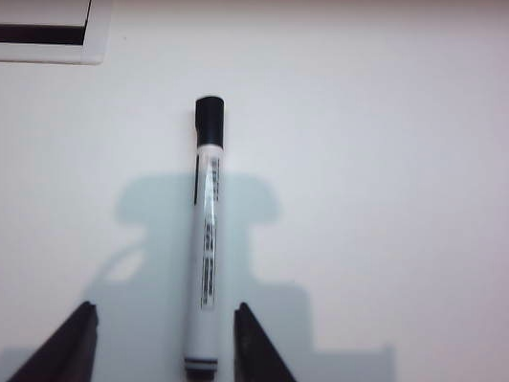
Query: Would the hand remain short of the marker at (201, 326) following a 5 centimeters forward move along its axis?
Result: Yes
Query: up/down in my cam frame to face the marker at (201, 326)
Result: Down
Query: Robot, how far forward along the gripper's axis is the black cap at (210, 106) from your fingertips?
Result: Approximately 16.6 centimeters
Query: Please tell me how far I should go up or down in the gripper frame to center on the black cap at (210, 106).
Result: Down by 2.8 centimeters
